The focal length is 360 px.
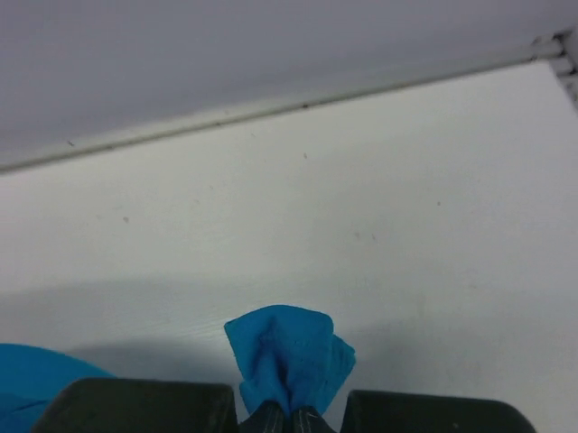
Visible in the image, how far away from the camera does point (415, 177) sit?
0.361m

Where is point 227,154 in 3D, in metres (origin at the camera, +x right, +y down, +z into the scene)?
(-0.065, -0.066, 0.386)

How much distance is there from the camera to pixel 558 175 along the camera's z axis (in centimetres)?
34.7

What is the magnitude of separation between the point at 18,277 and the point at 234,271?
0.750 feet

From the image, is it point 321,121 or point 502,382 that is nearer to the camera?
point 502,382

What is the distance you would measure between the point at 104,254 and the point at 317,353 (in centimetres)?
30.9

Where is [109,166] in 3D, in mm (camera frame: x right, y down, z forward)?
(-197, -54, 392)

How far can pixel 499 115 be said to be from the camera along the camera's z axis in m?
0.370

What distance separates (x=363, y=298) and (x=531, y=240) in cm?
16.8

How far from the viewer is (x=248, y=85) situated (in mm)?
404

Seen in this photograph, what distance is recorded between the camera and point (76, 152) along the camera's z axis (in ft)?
1.321

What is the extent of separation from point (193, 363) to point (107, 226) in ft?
0.548

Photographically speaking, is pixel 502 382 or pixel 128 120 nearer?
pixel 502 382

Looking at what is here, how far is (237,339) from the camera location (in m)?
0.134

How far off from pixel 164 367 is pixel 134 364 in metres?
0.031

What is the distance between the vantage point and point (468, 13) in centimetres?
39.6

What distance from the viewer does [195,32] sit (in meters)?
0.363

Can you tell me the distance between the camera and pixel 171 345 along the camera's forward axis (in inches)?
13.17

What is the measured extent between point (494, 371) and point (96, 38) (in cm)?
47.7

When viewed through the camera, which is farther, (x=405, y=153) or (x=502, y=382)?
(x=405, y=153)

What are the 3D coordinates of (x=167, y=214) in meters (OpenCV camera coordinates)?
(-0.125, -0.001, 0.371)
